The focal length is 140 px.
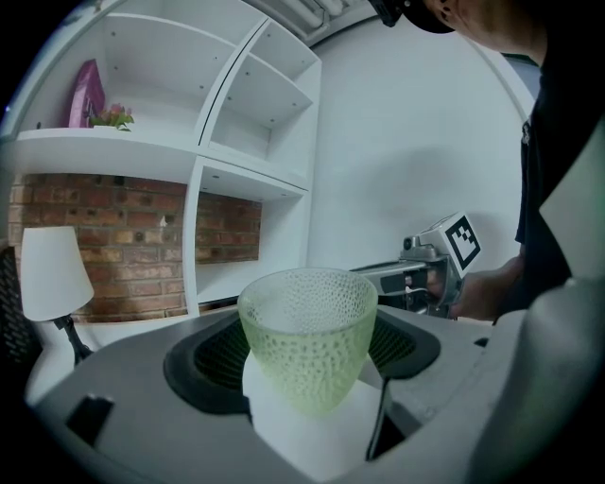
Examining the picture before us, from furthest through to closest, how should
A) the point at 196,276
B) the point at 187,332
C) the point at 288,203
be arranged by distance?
the point at 288,203 → the point at 196,276 → the point at 187,332

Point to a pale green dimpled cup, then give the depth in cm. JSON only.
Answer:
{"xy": [307, 345], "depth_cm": 6.3}

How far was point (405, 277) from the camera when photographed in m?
0.138

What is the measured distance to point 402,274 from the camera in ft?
0.453

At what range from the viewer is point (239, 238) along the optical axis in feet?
1.879

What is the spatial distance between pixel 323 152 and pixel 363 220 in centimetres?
36.9

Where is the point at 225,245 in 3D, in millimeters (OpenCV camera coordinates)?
(-316, 20, 529)

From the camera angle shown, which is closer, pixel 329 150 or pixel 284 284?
pixel 284 284

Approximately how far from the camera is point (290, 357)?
2.61 inches

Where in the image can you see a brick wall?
(90, 203)

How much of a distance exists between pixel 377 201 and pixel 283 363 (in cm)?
51.7

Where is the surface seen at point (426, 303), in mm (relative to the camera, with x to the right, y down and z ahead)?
(159, 83, 143)

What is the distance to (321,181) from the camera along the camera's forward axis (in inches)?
23.66

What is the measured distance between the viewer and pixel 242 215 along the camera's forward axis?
1.876 feet

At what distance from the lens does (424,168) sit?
352mm

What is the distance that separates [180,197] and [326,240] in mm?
574

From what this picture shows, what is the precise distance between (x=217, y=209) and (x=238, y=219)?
0.096 meters

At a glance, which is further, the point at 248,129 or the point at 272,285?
the point at 248,129

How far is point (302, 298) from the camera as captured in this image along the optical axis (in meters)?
0.127
